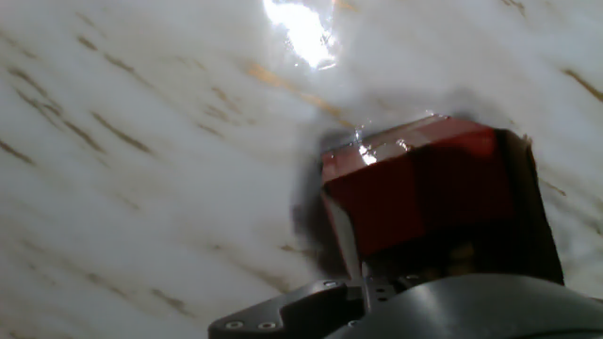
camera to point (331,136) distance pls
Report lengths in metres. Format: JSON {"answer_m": 0.419}
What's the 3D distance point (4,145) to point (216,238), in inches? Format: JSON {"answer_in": 9.1}
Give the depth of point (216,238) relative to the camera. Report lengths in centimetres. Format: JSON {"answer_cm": 44.6}
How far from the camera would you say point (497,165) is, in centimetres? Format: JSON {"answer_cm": 27.1}
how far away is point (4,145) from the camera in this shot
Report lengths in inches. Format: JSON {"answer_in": 16.9}
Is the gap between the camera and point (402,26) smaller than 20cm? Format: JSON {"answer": false}
